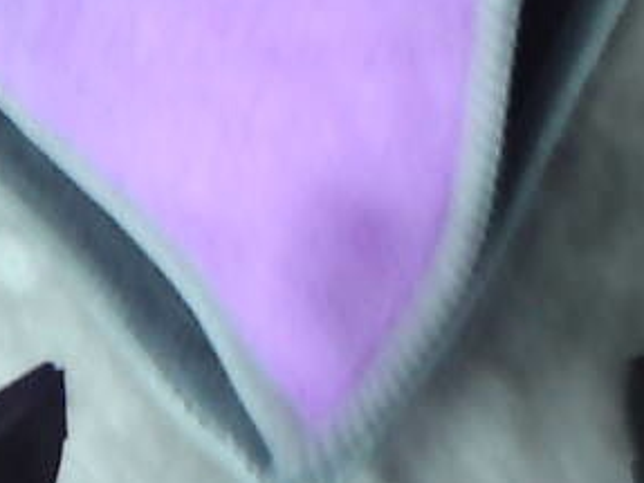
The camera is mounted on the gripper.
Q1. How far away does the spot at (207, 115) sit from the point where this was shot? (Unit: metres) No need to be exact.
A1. approx. 0.18 meters

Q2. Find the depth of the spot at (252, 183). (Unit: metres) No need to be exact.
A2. approx. 0.17 meters

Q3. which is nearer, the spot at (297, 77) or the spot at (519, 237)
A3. the spot at (519, 237)

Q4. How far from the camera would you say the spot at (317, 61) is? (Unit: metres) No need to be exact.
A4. approx. 0.16 meters

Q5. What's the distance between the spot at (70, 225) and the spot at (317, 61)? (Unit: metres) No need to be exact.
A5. approx. 0.08 meters

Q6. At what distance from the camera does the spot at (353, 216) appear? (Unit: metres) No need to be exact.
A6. approx. 0.15 meters

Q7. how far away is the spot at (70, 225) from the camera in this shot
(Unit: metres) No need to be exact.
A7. approx. 0.21 meters

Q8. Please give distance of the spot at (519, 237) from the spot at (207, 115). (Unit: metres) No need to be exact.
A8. approx. 0.07 meters

